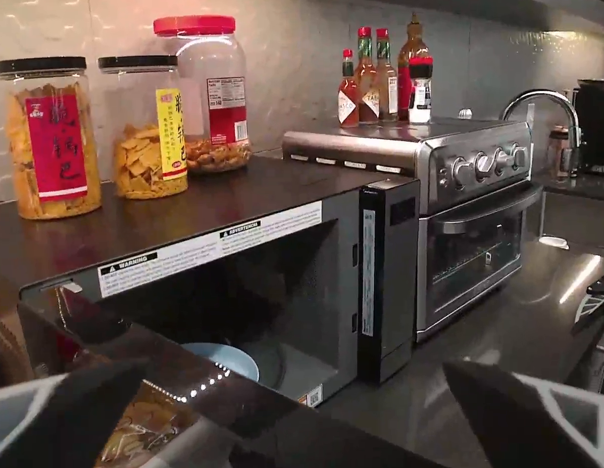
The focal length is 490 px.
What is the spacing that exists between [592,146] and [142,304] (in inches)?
80.80

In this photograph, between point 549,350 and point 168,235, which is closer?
point 168,235

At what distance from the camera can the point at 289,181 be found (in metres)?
0.687

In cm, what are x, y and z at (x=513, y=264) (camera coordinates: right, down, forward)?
(44.4, 6.4, 101.1)

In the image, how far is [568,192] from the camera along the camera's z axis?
6.015 feet

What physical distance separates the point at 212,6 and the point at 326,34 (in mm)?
305

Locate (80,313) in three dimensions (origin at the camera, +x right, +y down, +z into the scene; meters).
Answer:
(-0.145, 0.052, 0.313)

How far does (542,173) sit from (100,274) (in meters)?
2.054

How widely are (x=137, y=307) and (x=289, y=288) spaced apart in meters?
0.288

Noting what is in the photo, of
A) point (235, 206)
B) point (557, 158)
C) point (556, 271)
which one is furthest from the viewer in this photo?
point (557, 158)

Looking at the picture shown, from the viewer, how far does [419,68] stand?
87.3cm

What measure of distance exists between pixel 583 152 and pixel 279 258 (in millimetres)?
1904

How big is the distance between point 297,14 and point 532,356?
2.559 ft

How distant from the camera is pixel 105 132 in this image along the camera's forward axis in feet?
2.063

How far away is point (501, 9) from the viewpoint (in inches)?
51.74

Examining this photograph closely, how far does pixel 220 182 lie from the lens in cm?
68.2

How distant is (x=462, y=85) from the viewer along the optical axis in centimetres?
154.7

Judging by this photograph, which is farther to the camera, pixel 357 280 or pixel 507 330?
pixel 507 330

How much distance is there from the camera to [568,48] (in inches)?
89.13

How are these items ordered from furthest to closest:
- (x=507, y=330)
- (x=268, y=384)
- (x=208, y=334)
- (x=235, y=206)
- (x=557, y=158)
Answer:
1. (x=557, y=158)
2. (x=507, y=330)
3. (x=208, y=334)
4. (x=268, y=384)
5. (x=235, y=206)

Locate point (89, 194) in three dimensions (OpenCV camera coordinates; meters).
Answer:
(-0.242, -0.046, 0.546)

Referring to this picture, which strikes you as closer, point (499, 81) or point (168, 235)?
point (168, 235)

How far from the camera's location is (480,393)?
0.095 metres
